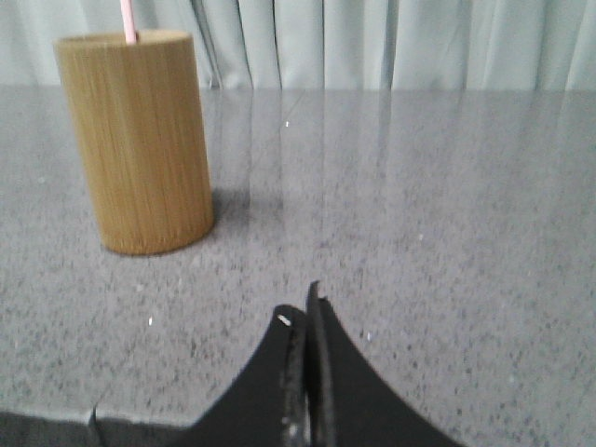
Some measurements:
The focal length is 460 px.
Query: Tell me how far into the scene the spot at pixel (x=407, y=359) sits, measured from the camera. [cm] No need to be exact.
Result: 22 centimeters
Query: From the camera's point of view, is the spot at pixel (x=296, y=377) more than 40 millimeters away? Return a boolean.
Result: true
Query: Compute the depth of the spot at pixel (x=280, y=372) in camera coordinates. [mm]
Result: 81 millimeters
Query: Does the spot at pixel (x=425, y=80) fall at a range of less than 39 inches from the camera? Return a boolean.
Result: true
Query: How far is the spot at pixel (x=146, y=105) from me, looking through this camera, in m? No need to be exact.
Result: 0.27 meters
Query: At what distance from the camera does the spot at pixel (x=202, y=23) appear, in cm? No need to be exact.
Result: 74 centimeters
